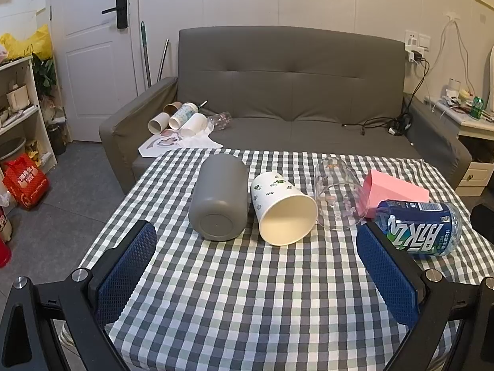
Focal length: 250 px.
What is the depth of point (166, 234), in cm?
29.1
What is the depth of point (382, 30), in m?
1.031
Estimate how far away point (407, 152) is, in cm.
89.0
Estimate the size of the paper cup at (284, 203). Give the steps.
Actual size ≈ 9.2 cm
Edge pixels: (277, 172), (293, 242)
Apparent size = √((293 - 277)² + (242 - 172)²) = 72 px
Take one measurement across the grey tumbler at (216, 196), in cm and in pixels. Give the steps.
Actual size ≈ 6.6 cm
Edge pixels: (192, 194), (248, 200)
Apparent size = √((248 - 192)² + (200 - 194)²) = 56 px
